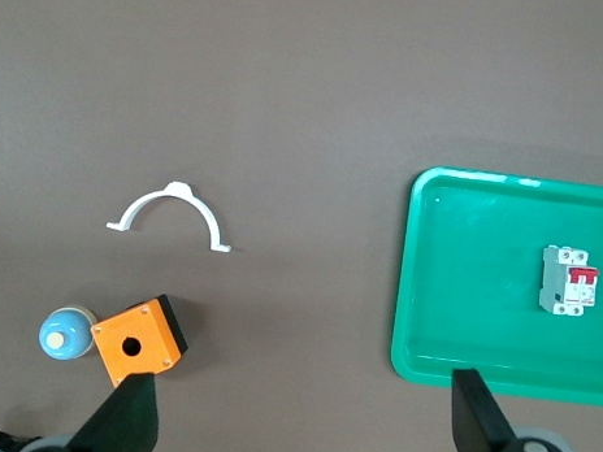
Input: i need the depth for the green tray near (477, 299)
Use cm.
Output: 62.2
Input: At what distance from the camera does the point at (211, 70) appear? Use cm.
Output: 62.4
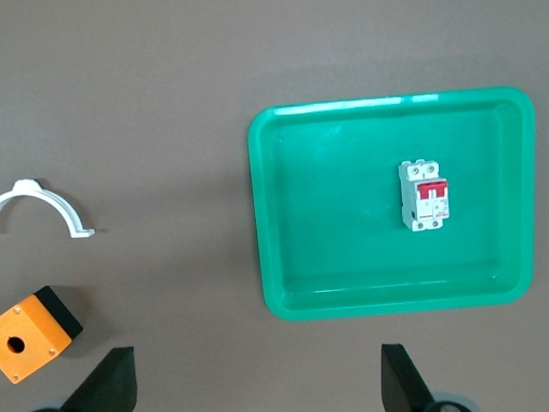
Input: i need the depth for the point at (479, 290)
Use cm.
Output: 51.7
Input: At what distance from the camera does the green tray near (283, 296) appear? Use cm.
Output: 53.3
